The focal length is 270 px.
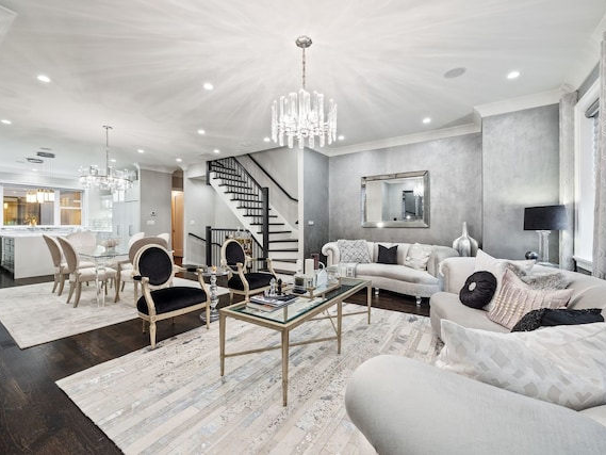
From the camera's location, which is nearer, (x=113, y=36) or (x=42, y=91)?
(x=113, y=36)

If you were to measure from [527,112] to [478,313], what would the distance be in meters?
3.28

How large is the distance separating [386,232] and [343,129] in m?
2.28

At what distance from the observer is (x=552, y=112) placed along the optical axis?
3.67 meters

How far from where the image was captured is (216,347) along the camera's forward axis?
8.48 ft

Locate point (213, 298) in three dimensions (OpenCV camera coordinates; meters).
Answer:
(-1.14, 0.91, 3.46)

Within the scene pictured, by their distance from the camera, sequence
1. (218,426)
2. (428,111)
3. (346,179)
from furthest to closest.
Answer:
(346,179) → (428,111) → (218,426)

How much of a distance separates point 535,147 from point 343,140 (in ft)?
10.2

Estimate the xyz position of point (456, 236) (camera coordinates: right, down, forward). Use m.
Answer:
(2.81, 0.15, 4.97)

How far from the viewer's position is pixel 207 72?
316cm

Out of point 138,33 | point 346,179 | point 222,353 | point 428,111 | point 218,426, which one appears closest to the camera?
point 218,426

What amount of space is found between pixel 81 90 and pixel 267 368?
411 centimetres

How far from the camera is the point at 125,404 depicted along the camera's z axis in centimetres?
181

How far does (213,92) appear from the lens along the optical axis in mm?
3601

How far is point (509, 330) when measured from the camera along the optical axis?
196 cm

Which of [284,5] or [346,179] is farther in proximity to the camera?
[346,179]

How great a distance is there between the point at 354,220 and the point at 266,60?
3.87 meters

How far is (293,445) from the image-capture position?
1478 millimetres

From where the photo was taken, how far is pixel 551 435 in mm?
531

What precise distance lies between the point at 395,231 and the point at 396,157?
5.04 feet

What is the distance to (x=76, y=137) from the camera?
5.47 m

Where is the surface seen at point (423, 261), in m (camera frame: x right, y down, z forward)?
(2.02, 0.57, 4.56)

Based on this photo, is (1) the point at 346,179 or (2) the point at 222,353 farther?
(1) the point at 346,179
